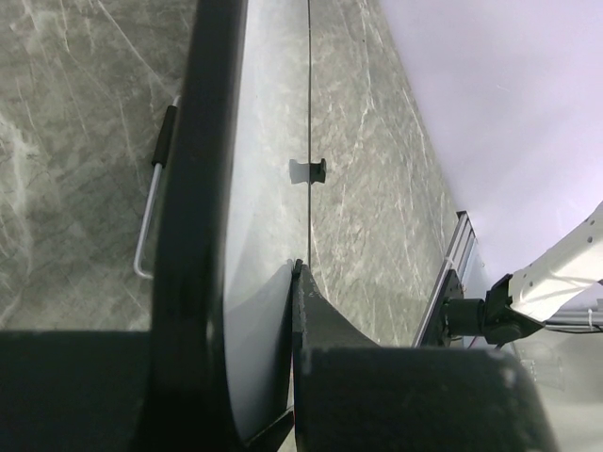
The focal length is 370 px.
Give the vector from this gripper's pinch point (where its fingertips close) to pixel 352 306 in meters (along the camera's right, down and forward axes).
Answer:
(0.069, 0.076, 0.296)

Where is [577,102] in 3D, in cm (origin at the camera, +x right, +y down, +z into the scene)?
(47.1, -21.5, 62.0)

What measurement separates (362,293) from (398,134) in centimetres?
29.7

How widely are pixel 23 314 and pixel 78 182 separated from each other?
3.34 inches

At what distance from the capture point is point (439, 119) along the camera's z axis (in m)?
0.745

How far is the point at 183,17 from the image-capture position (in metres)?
0.315

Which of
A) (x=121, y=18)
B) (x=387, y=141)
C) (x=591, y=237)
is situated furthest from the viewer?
(x=387, y=141)

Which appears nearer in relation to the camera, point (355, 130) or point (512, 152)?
point (355, 130)

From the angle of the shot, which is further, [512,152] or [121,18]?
[512,152]

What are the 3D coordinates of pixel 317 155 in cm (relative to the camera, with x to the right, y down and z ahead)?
(2.0, -8.5, 43.2)

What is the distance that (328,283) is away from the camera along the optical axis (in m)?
0.414

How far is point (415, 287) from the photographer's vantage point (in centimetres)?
58.2

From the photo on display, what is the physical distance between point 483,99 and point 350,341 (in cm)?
74.6

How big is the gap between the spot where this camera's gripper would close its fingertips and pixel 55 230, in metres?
0.160

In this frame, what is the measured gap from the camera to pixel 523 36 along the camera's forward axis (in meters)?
0.607

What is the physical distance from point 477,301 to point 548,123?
1.151 feet

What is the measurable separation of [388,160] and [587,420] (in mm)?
1012

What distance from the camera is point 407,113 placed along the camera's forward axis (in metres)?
0.662

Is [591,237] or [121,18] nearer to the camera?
[121,18]

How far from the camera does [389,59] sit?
2.095 feet

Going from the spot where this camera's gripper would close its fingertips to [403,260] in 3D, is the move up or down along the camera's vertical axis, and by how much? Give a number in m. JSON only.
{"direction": "down", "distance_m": 0.031}

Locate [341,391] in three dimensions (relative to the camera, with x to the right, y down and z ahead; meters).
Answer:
(0.004, 0.014, 0.032)

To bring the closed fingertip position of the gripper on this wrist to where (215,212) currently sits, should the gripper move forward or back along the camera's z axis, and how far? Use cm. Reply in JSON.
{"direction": "back", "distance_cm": 8.8}

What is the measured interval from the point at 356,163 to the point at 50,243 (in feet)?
1.226

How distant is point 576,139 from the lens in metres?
0.650

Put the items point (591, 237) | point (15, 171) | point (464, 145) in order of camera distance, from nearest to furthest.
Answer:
point (15, 171) < point (591, 237) < point (464, 145)

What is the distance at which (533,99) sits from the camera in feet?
2.124
